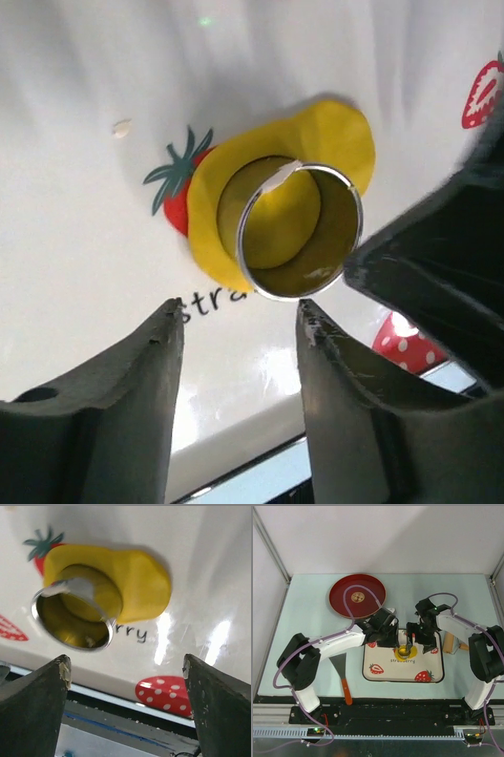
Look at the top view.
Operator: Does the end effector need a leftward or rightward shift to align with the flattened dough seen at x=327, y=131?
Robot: For the flattened dough seen at x=327, y=131, it's right.
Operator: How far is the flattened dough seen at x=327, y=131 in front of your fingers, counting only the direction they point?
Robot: Estimated 9.9cm.
